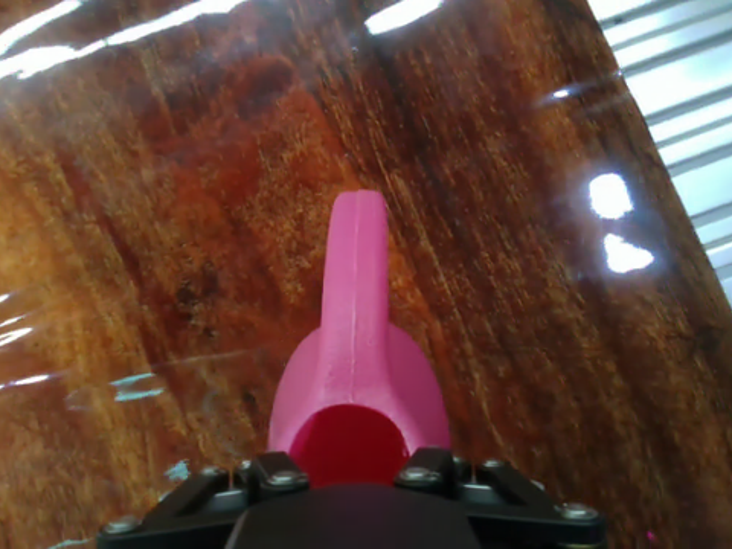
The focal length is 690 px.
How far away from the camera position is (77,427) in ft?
1.602

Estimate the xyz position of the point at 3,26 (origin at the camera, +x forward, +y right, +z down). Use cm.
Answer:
(53.0, -27.9, -19.1)

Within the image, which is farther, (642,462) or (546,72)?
(546,72)

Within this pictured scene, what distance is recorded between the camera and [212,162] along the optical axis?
1.665 ft

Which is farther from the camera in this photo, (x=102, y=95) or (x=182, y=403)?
(x=102, y=95)

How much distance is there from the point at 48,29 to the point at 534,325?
1.400 feet

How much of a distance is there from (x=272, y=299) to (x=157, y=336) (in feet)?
0.281

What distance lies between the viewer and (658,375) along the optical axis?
47.3 cm

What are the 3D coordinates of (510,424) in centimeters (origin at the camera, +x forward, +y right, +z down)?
(47.4, 9.9, 10.3)

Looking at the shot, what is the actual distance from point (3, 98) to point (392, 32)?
29.8 cm

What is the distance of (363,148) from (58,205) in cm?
22.9

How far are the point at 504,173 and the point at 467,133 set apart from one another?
0.039m

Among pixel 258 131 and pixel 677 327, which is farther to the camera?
pixel 258 131

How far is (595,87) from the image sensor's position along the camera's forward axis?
0.502 metres

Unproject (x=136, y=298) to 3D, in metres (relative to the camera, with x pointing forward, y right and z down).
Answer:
(0.497, -0.165, 0.017)

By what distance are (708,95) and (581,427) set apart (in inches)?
10.03

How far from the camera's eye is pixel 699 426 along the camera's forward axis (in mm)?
468

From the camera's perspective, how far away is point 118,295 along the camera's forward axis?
1.634 feet

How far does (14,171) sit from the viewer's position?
51.4 cm

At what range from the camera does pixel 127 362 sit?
49.2cm

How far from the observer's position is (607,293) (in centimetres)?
48.2
